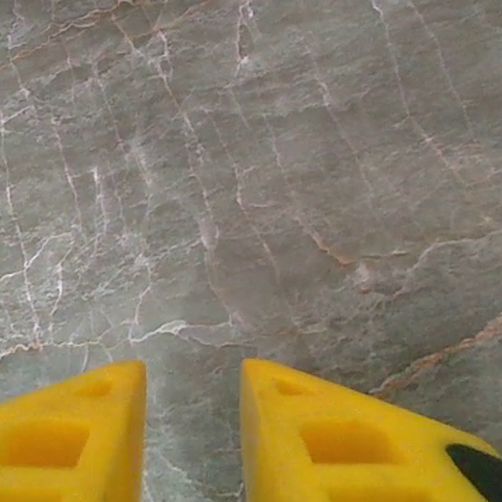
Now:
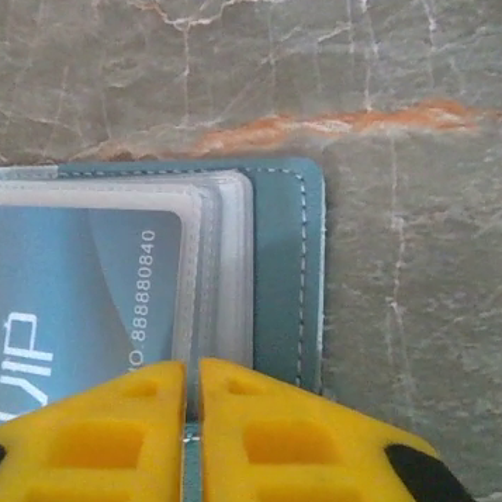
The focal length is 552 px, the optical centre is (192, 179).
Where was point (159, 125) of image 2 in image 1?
out of view
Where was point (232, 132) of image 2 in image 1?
out of view
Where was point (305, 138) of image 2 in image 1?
out of view
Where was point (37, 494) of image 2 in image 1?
on the gripper
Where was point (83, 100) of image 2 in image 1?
out of view
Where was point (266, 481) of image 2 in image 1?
on the gripper
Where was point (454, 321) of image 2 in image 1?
out of view
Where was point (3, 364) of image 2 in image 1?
out of view
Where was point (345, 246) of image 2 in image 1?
out of view
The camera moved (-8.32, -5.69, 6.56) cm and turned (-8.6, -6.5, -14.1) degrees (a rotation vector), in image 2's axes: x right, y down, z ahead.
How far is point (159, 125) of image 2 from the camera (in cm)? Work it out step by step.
Same point in image 1: out of view, so can't triangulate
Depth ~ 12.2 cm
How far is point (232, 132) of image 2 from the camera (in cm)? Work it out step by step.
Same point in image 1: out of view, so can't triangulate
Depth ~ 11.5 cm
